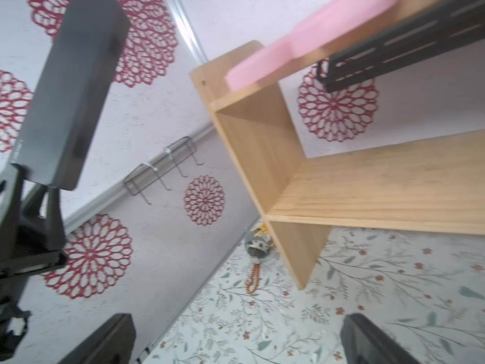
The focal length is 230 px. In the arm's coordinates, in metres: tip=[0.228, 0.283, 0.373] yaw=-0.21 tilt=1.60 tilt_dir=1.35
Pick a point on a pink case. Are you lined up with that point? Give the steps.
Pink case: pixel (340, 16)
Where the gripper would land if lowered vertically: below the image
Gap right in the image ≈ 0.126 m
Gap up in the image ≈ 0.139 m
Image right, in the arm's axes = (cos(yaw), sin(yaw)) = (cos(-0.21), sin(-0.21)) = (0.978, -0.208)
Image up, in the arm's axes = (-sin(yaw), cos(yaw)) = (0.208, 0.978)
Move = gap right × image right + gap up × image up = 0.126 × (0.978, -0.208) + 0.139 × (0.208, 0.978) = (0.152, 0.110) m
Target = tip + move = (0.228, 0.283) + (0.152, 0.110) = (0.380, 0.393) m
Distance to move = √(0.152² + 0.110²) = 0.188 m
Lined up (within 0.02 m)? 0.188 ≥ 0.02, so no
